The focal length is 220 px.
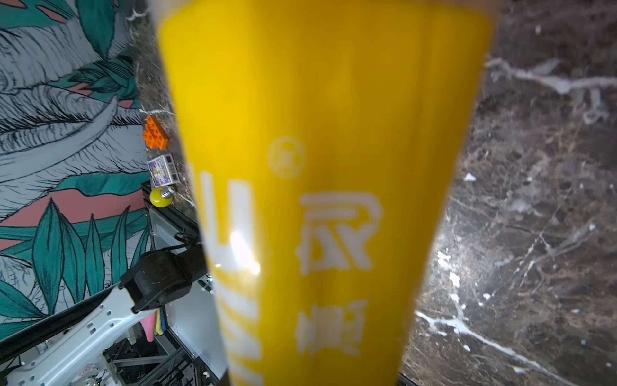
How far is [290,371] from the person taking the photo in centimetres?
6.1

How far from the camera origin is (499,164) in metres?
0.181

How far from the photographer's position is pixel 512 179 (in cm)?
17.9

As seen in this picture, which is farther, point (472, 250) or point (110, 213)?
point (110, 213)

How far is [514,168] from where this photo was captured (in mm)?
177

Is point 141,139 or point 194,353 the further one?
point 194,353

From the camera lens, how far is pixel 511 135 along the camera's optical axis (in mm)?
172

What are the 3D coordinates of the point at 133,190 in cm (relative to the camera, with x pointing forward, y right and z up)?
(60.4, -48.3, 2.5)

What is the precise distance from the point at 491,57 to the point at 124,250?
86.2 centimetres

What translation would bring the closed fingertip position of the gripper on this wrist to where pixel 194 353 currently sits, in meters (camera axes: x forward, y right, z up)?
(0.656, -0.387, -0.449)

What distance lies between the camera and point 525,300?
19.6cm

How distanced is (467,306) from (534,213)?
106mm

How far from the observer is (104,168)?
53.2 cm

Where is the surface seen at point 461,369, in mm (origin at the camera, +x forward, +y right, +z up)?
(245, 177, -179)

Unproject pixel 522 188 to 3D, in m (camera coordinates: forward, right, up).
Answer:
(0.177, 0.177, 0.009)

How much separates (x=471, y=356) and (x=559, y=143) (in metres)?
0.212

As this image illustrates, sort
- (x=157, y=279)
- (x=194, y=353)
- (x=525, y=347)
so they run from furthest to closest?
(x=194, y=353)
(x=157, y=279)
(x=525, y=347)

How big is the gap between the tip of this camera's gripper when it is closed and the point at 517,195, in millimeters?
204

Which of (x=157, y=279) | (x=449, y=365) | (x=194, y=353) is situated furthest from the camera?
(x=194, y=353)

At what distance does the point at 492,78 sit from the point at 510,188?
0.085 metres

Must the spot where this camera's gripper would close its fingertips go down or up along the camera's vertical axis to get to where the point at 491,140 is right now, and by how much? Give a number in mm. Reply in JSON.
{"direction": "up", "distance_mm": 97}

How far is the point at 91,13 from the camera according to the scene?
432 mm

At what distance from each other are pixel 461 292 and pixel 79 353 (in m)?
0.551

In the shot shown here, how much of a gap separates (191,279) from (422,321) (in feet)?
1.313

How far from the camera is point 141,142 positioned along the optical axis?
0.580 meters

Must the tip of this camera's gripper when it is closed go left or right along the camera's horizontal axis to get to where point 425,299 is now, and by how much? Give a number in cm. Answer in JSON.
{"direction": "right", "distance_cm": 13.7}

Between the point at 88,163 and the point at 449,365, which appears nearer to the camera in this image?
the point at 449,365
